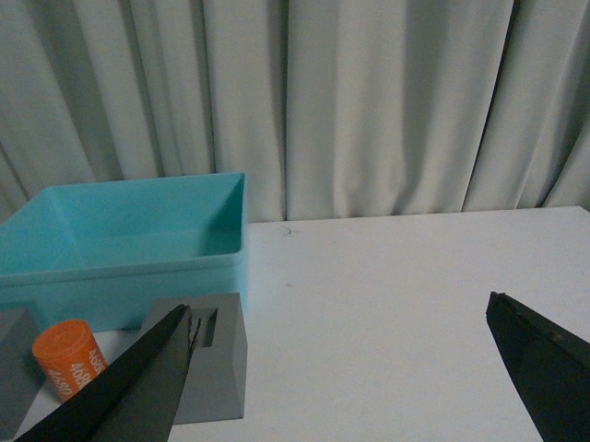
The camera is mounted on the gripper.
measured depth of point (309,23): 47 centimetres
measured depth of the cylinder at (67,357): 32 centimetres
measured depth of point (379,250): 58 centimetres
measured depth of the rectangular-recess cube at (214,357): 31 centimetres
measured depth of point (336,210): 65 centimetres
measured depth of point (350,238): 61 centimetres
